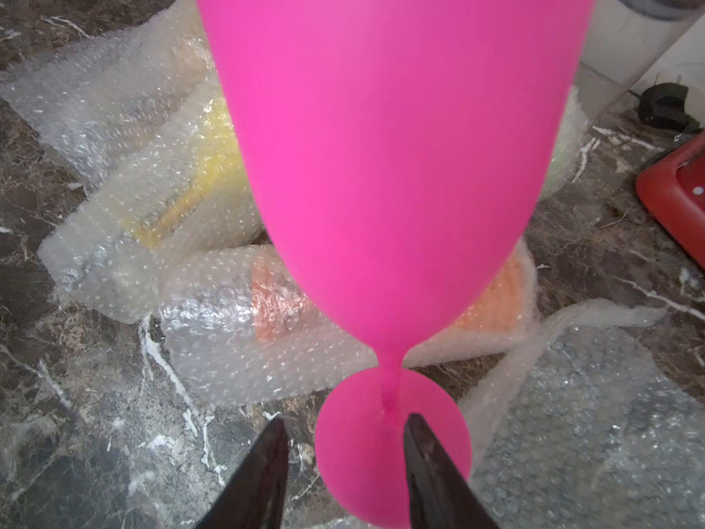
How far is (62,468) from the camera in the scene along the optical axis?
21.0 cm

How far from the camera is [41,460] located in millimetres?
211

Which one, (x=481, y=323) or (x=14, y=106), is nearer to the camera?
(x=481, y=323)

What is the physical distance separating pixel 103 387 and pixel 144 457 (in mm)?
62

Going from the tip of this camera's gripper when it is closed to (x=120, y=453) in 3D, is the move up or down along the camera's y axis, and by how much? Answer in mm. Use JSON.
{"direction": "down", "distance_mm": 80}

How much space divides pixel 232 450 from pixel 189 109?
0.790ft

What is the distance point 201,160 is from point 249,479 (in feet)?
0.671

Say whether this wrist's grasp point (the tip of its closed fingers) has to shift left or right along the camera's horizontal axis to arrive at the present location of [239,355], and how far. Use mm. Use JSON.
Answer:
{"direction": "left", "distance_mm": 64}

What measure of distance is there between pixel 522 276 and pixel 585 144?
0.821ft

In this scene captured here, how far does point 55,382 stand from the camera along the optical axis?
0.228 m

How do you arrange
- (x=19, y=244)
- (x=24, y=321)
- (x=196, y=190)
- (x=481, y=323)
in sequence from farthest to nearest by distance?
(x=19, y=244)
(x=24, y=321)
(x=196, y=190)
(x=481, y=323)

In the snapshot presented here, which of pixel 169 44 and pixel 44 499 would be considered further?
pixel 169 44

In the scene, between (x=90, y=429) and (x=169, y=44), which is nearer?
(x=90, y=429)

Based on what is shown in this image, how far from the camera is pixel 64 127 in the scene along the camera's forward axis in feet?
0.710

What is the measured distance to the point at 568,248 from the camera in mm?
291

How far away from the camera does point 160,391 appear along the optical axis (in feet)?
0.753

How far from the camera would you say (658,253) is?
294mm

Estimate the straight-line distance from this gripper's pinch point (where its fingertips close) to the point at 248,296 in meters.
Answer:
0.107

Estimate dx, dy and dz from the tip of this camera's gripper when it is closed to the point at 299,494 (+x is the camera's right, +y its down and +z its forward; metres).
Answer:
(-0.036, 0.103, 0.116)

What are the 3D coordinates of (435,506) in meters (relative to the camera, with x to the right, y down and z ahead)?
(0.018, 0.049, 0.065)

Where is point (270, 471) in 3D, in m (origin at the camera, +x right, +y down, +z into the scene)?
(-0.021, 0.049, 0.075)

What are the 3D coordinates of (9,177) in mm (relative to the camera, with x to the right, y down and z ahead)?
(-344, -81, 286)

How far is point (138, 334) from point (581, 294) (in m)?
0.389

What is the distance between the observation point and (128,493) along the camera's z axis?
0.207 metres

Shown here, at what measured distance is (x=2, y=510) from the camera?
0.657ft

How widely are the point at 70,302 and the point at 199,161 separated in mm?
169

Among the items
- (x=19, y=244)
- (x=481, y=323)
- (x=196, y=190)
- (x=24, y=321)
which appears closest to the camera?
(x=481, y=323)
